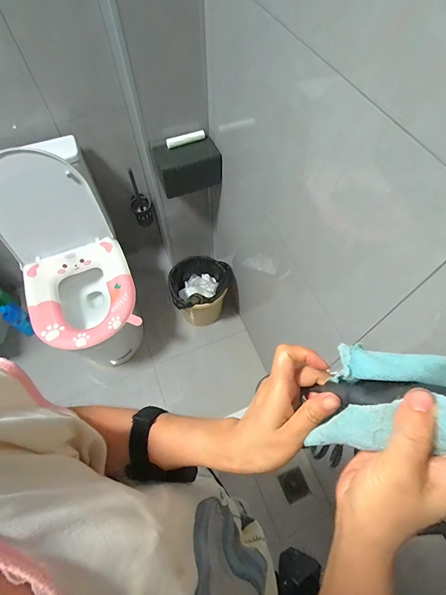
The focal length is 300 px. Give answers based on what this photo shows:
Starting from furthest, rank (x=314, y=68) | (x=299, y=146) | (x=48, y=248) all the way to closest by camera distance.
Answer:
(x=48, y=248), (x=299, y=146), (x=314, y=68)

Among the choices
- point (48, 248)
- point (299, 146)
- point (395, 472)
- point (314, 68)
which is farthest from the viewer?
point (48, 248)

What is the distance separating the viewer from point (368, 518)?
186 millimetres

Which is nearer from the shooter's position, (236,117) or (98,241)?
(236,117)

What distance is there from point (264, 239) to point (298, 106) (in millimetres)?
549

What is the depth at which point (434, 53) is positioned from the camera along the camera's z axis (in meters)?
0.909

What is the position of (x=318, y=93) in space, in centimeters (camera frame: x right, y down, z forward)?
(33.5, -71.4, 105.1)

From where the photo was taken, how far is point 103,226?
139.0 cm

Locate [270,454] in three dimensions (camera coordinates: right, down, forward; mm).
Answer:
(41, 134, 258)

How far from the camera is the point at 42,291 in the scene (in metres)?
1.173

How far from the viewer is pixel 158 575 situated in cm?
18.8

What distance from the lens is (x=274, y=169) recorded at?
1.210m

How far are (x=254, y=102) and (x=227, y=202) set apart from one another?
385mm

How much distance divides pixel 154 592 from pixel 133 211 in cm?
141.6

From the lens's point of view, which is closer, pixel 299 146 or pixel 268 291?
pixel 299 146

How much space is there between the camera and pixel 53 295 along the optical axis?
1.198 m

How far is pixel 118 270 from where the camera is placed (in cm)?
126.4

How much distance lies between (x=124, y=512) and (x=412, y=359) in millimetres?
227

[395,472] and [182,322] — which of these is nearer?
[395,472]

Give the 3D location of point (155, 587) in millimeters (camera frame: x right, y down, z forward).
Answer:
(-42, 177, 184)

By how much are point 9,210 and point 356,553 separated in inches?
49.73

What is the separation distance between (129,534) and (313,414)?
15.9 centimetres

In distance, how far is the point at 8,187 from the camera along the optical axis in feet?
2.993
